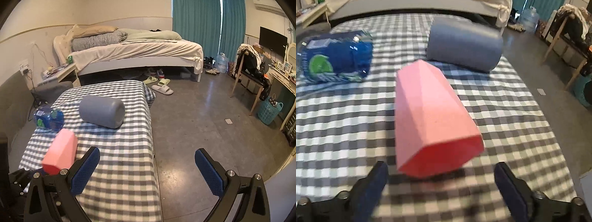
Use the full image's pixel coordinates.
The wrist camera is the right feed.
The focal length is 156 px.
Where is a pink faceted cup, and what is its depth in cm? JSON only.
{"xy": [431, 120], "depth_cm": 9.6}
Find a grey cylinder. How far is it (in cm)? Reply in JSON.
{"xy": [464, 46], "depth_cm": 18.8}
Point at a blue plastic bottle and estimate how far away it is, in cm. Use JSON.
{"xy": [335, 57], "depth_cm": 14.0}
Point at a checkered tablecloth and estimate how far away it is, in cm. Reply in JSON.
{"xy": [320, 141], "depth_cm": 13.3}
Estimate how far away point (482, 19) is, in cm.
164.7
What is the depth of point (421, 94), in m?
0.11
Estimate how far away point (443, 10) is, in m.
1.42
